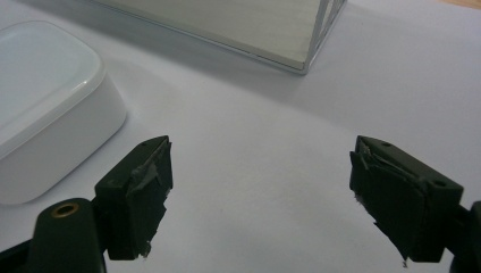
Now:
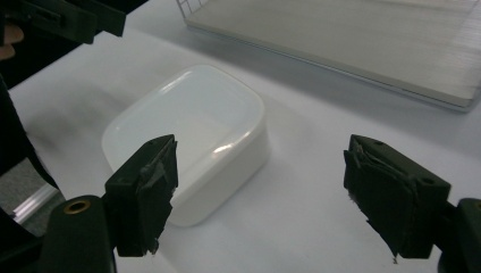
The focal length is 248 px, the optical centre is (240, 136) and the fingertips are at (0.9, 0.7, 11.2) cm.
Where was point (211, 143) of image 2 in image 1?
[37, 98]
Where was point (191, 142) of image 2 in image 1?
[14, 98]
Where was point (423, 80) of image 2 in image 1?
[271, 46]
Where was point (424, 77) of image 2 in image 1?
[272, 44]
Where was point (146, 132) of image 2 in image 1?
out of view
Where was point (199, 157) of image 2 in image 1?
[19, 114]
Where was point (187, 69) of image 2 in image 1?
[21, 26]
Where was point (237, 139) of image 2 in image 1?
[68, 93]
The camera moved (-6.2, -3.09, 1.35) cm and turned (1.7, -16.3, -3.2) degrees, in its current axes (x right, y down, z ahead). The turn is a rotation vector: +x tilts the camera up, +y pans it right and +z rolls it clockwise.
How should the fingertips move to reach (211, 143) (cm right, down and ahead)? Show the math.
In image 1: (37, 98)
Lens distortion: small
With the camera's turn undone = (37, 98) rotated by (-1.7, 16.3, 3.2) degrees = (137, 103)
Disparity in x = 137 − 211 = -74 px
Pixels from centre = 137 − 240 = -103 px
Depth = (focal length × move right − pixels from centre × move ahead) / disparity = (248 × (-6.2) − (-103) × 1.35) / (-74) = (-1537.6 − (-139.05)) / (-74) = -1398.55 / (-74) = 18.9 cm
Right of the camera = (x − centre x) × depth / focal length = (211 − 240) × 18.9 / 248 = -2.2 cm
Down from the camera = (y − centre y) × depth / focal length = (143 − 136) × 18.9 / 248 = 0.5 cm
From the fingertips = (right, down, depth) − fingertips = (-2.2, 0.5, 18.9) − (0.9, 0.7, 11.2) = (-3.1, -0.2, 7.7) cm
If I closed now, would that point be between the fingertips? no
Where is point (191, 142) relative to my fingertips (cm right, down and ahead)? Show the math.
In image 1: (14, 98)
Lens distortion: small
With the camera's turn undone = (14, 98) rotated by (-1.7, 16.3, 3.2) degrees = (121, 103)
Disparity in x = 121 − 191 = -70 px
Pixels from centre = 121 − 240 = -119 px
Depth = (focal length × move right − pixels from centre × move ahead) / disparity = (248 × (-6.2) − (-119) × 1.35) / (-70) = (-1537.6 − (-160.65)) / (-70) = -1376.95 / (-70) = 19.7 cm
Right of the camera = (x − centre x) × depth / focal length = (191 − 240) × 19.7 / 248 = -3.9 cm
Down from the camera = (y − centre y) × depth / focal length = (142 − 136) × 19.7 / 248 = 0.5 cm
From the fingertips = (right, down, depth) − fingertips = (-3.9, 0.5, 19.7) − (0.9, 0.7, 11.2) = (-4.8, -0.2, 8.5) cm
If I closed now, would that point be between the fingertips? no
